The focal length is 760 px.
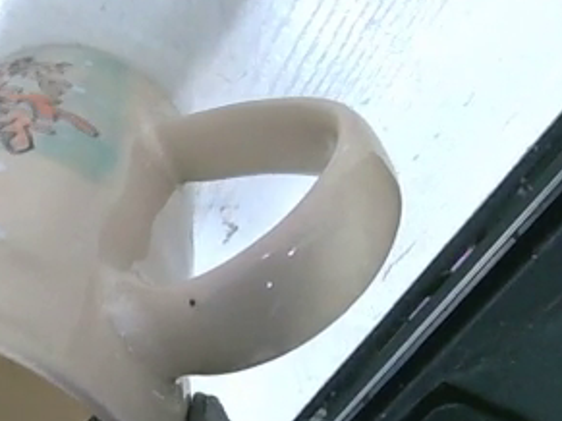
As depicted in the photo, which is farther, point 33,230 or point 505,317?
point 505,317

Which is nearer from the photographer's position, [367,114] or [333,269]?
[333,269]

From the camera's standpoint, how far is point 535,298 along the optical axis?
266mm

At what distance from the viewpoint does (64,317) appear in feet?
0.346

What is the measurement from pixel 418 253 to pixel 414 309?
0.081 feet

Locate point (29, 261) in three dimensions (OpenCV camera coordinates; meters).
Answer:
(-0.037, 0.007, 0.111)

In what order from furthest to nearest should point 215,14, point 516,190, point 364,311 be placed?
point 364,311, point 516,190, point 215,14

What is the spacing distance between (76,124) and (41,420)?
0.228 feet

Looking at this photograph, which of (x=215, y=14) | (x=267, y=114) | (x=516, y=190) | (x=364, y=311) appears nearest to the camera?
(x=267, y=114)

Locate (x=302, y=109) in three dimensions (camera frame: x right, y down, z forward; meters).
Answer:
(0.004, -0.019, 0.151)

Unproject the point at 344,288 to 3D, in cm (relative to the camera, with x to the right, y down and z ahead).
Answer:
(1.0, 1.2, 11.9)

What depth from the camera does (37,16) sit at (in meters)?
0.211

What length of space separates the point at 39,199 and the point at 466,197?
0.156 m

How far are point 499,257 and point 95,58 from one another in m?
0.145

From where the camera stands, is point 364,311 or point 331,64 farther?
point 364,311

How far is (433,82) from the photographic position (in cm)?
22.7

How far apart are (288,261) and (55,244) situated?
0.037 m

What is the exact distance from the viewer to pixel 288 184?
0.793ft

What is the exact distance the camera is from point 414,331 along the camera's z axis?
278 mm

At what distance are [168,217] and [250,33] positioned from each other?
7.6cm

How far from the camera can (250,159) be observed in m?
0.161

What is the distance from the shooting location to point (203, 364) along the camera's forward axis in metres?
0.118

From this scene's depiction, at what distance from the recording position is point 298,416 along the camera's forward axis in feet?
0.969
